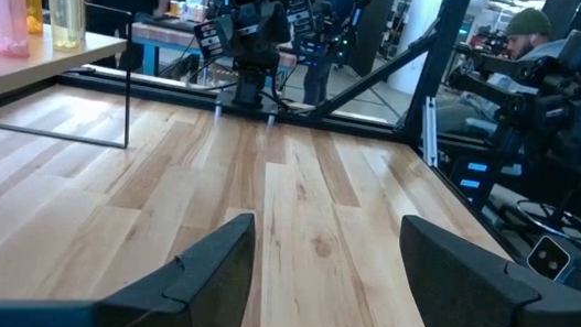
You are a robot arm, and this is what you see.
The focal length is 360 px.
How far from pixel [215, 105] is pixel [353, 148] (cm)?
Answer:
Around 29.1 centimetres, point to point.
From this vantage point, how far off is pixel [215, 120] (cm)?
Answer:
Roughly 69.4 centimetres from the viewpoint.
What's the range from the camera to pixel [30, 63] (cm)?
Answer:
Roughly 28.4 centimetres.
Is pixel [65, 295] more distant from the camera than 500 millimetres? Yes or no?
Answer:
No
